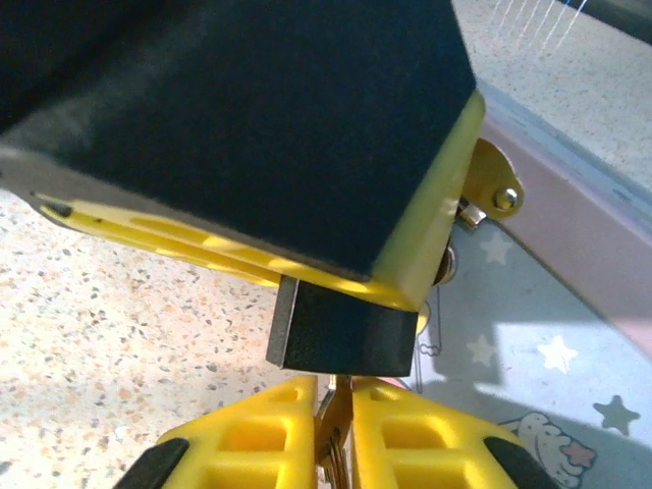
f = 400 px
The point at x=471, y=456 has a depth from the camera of 59 millimeters.
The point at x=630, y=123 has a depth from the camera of 330 millimeters.
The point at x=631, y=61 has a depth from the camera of 408 millimeters.
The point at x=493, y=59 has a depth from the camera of 367 millimeters.
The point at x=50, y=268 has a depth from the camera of 178 millimeters.
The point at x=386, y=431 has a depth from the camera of 71 millimeters.
